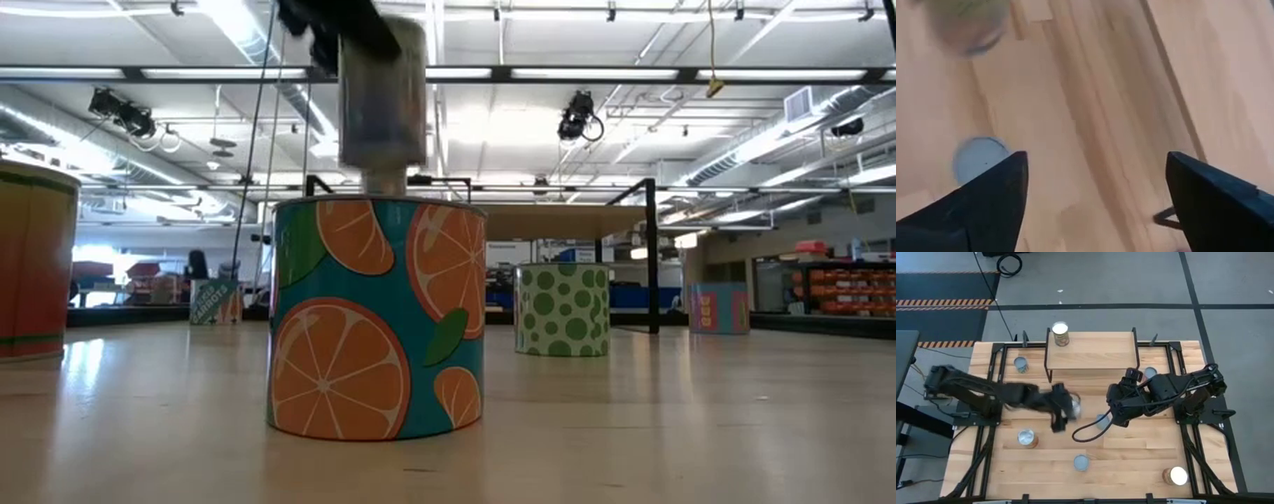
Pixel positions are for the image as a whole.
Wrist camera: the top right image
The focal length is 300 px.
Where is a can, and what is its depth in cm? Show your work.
Location: (980, 160)
Opposite edges: (953, 170), (1000, 140)
Span in pixels = sqrt((1000 - 953)**2 + (170 - 140)**2) = 56 px
Physical span ~ 5.9 cm
Depth = focal length * physical span / span in pixels = 300 * 5.9 / 56 = 31.6 cm
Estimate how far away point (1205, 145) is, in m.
0.315
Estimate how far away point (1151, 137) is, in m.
0.469
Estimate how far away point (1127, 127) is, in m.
0.460
